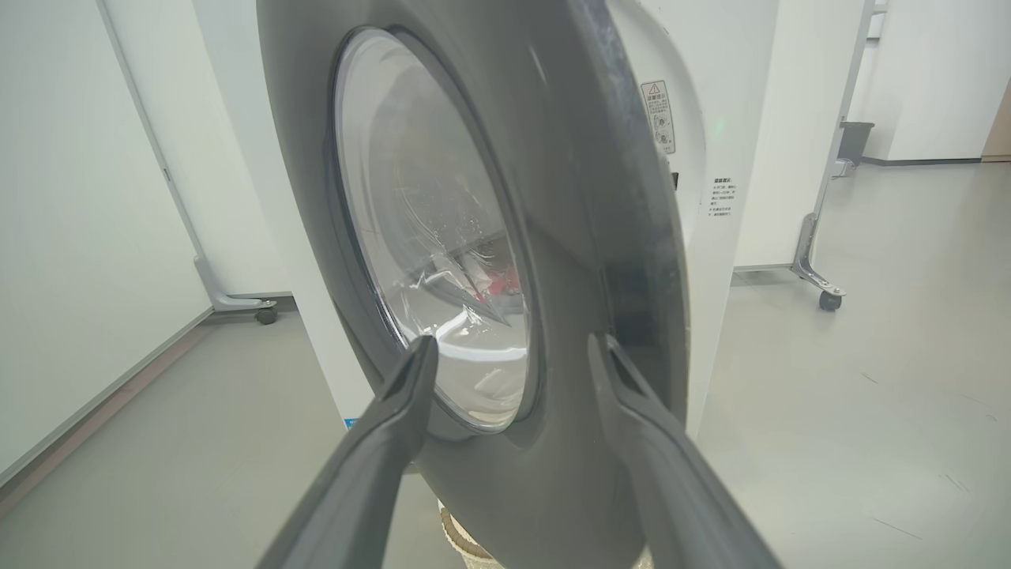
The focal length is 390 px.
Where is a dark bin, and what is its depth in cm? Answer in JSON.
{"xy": [855, 139], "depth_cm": 245.8}
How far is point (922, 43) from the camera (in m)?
2.105
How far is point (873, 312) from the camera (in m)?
1.016
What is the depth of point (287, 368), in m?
0.945
